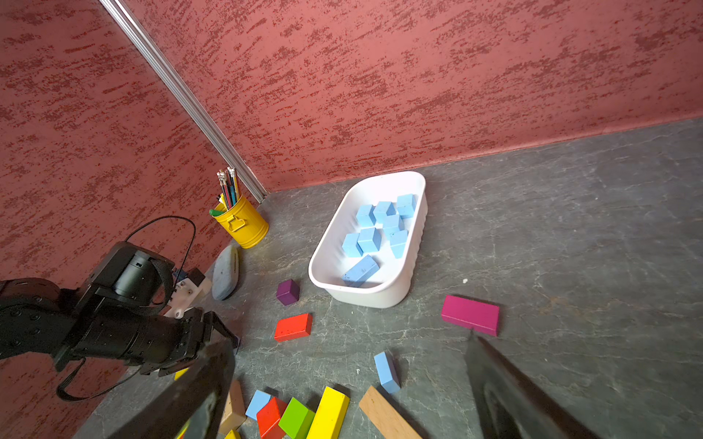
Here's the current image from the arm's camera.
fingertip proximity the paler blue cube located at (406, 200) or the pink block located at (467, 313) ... the pink block
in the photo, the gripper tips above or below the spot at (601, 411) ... above
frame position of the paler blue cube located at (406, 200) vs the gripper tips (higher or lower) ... higher
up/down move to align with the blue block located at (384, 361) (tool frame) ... 7.1 in down
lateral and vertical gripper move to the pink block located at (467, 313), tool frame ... 5.6 in to the right and 5.6 in down
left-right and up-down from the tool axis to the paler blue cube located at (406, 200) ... 4.3 in to the right and 3.8 in down
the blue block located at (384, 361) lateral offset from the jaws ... 1.7 in to the right
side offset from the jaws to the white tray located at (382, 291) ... 1.7 in to the right
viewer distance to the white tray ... 12.8 in
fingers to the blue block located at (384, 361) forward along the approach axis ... 4.8 in
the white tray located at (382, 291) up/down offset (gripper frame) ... 5.6 in down
